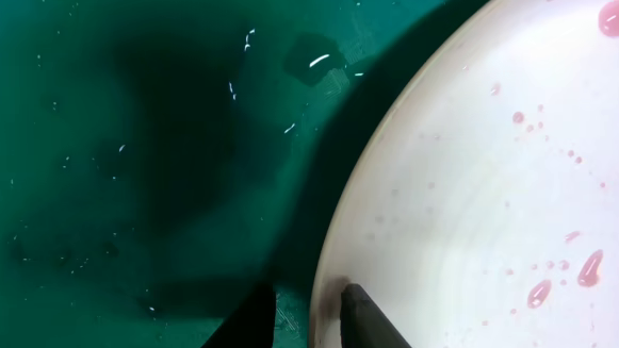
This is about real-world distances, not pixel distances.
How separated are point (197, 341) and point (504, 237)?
0.09 metres

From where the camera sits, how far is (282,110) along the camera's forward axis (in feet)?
0.28

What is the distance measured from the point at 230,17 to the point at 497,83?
7.0 cm

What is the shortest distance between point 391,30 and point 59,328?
115 mm

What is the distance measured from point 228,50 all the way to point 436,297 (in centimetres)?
9.0

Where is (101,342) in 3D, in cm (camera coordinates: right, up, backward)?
(-5.6, -4.5, -9.1)

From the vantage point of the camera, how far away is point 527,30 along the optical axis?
0.296 ft

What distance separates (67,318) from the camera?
0.09 metres

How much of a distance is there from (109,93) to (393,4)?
71 mm

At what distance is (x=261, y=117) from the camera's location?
0.284ft

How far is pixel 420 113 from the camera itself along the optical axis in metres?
0.09

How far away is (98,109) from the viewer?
80 mm

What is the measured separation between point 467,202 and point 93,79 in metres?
0.10

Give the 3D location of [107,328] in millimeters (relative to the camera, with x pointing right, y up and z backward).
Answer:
(-54, -41, -91)

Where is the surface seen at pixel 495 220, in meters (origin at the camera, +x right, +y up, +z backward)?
(0.055, -0.014, -0.101)

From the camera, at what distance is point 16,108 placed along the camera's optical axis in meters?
0.08

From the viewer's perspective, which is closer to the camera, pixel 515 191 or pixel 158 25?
pixel 158 25

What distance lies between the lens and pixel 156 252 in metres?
0.09

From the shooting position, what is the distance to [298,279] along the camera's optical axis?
97 millimetres
